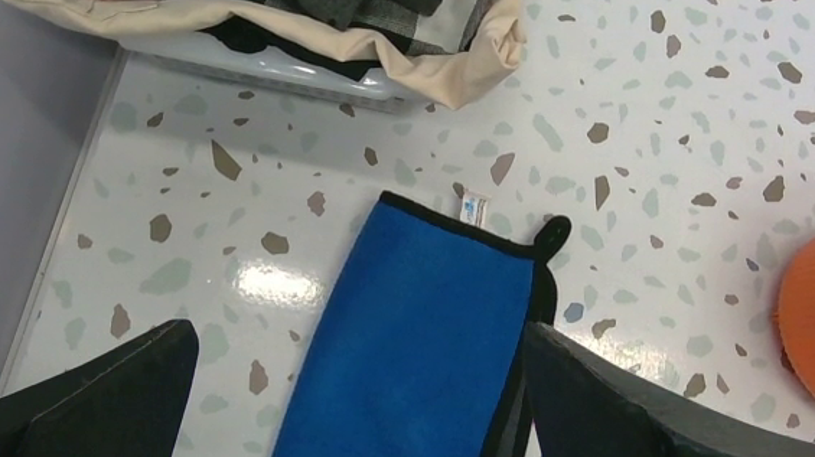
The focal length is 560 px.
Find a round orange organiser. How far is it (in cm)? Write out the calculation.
Pixel: (809, 289)
Opposite edges: (809, 242), (809, 391)
Size in the image = 391 - 242 = 149 px
Physical size ≈ 9.8 cm
Depth = focal length × physical size / size in the image = 560 × 9.8 / 149 = 36.8 cm
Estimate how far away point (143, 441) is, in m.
0.115
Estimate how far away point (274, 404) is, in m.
0.350
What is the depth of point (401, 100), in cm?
39.7
